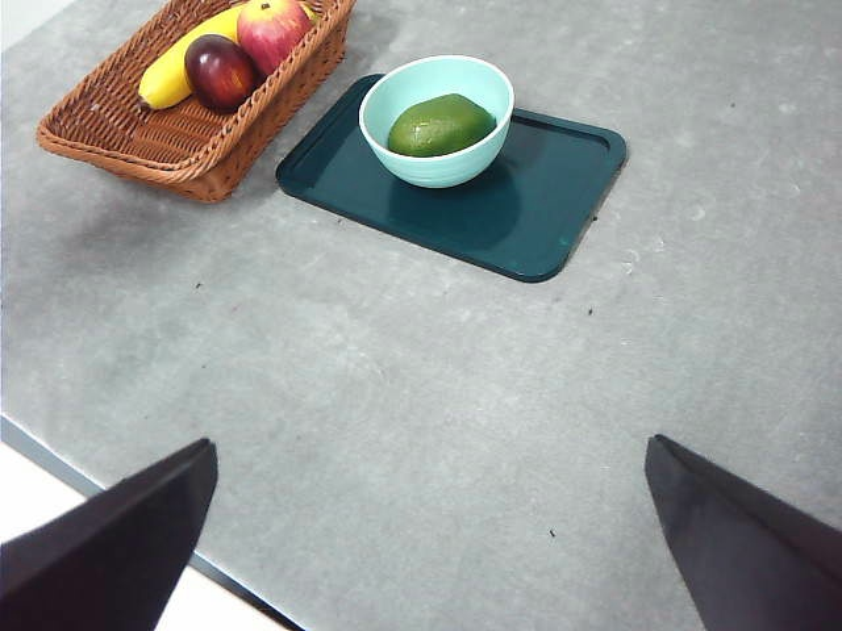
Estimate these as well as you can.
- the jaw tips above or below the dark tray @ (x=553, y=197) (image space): below
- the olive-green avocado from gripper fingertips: 37.9 centimeters
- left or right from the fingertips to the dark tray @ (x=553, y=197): right
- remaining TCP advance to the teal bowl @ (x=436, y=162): 33.8 centimeters
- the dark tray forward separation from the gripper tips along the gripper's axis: 36.3 centimeters
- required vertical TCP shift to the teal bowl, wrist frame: up: 1.9 centimeters
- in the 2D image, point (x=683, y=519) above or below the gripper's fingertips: below
